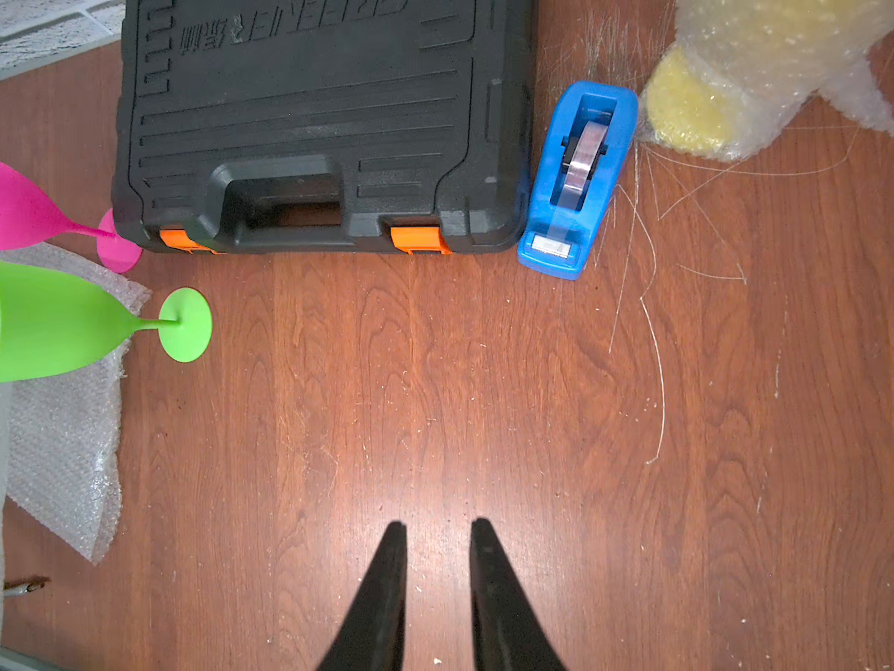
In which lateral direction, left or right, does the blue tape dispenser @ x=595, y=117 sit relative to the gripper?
Right.
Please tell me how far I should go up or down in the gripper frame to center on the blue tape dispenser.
Up: 9.5 centimetres.
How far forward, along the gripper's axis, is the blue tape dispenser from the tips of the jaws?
23.1 centimetres.
